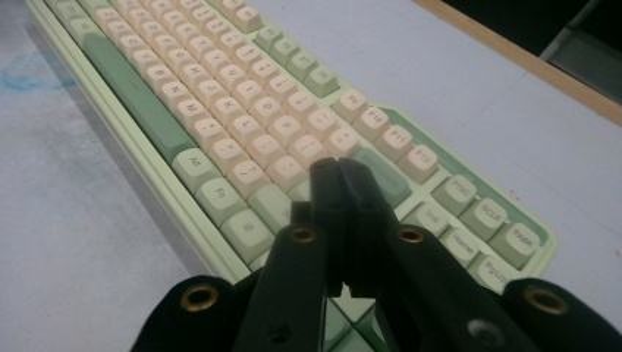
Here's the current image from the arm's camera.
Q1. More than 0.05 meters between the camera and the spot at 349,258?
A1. yes

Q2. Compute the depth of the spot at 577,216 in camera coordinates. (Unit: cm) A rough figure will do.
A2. Its depth is about 23 centimeters.

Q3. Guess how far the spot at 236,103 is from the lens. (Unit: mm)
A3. About 194 millimeters from the camera.

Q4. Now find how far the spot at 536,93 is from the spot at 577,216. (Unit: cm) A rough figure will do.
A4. roughly 15 centimeters

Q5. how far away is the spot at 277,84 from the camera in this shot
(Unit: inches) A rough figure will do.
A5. Approximately 8 inches.

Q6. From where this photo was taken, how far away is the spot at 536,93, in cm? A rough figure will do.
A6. 32 centimeters, roughly.

